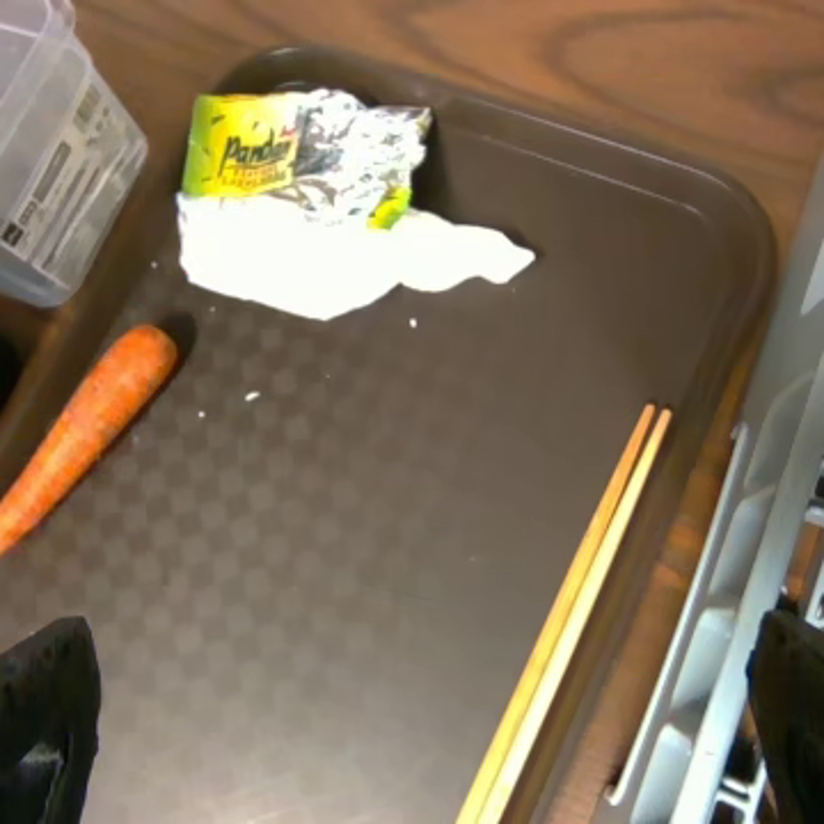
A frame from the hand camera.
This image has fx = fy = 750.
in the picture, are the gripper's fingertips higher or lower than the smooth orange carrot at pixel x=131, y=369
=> Lower
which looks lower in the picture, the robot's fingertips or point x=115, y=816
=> Point x=115, y=816
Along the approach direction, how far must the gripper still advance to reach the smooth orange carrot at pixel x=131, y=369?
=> ~24.9 centimeters
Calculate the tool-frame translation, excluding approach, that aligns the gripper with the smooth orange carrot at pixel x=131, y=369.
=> Left by 14.2 centimeters, then down by 5.6 centimeters
